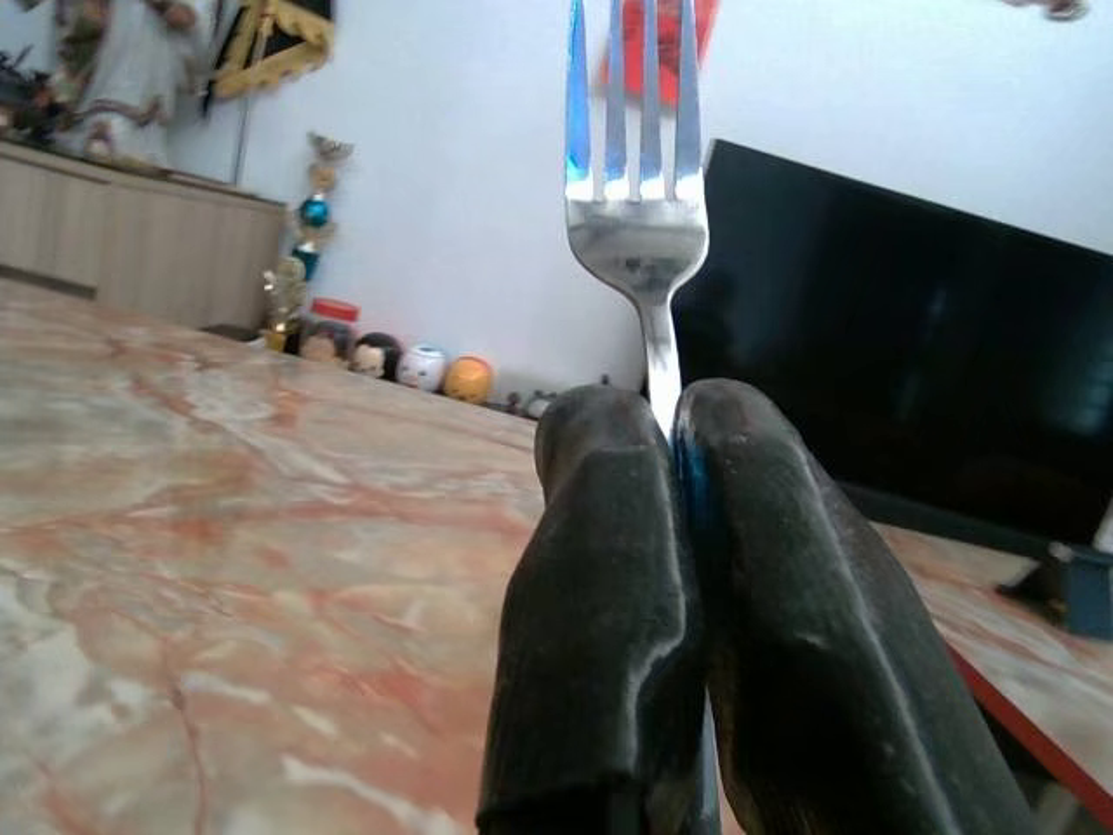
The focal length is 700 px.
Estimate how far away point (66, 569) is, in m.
0.358
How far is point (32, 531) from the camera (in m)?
0.382
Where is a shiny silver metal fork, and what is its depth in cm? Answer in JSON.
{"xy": [639, 239], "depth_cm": 12.1}
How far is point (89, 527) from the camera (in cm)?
40.1
